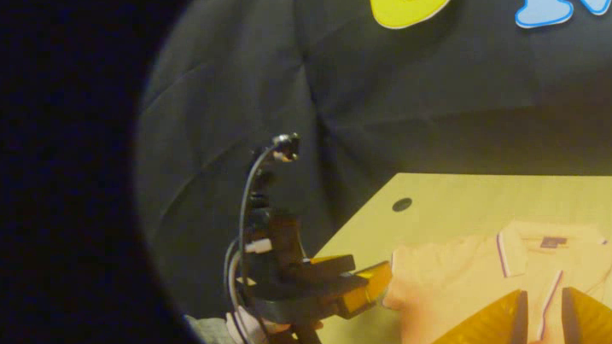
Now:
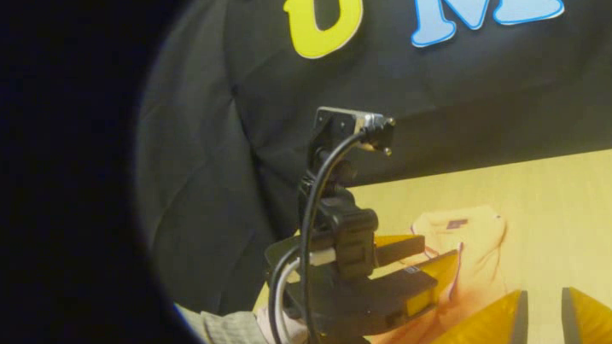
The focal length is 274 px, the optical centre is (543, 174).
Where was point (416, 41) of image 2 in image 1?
[521, 20]
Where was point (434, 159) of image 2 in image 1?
[529, 159]
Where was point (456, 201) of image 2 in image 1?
[552, 214]
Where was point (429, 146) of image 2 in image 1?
[526, 144]
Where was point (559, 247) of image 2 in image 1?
out of view
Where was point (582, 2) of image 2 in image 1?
out of view
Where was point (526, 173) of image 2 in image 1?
out of view
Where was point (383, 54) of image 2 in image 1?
[478, 31]
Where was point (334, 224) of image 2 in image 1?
moved
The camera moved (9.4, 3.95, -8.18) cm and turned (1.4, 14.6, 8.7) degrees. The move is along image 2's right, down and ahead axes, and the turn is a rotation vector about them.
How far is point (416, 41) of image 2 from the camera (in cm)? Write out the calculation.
Same point in image 1: (521, 20)
Lens distortion: too large to triangulate
Estimated depth: about 50.8 cm
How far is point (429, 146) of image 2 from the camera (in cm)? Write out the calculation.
Same point in image 1: (526, 144)
Lens distortion: too large to triangulate
Estimated depth: about 66.9 cm
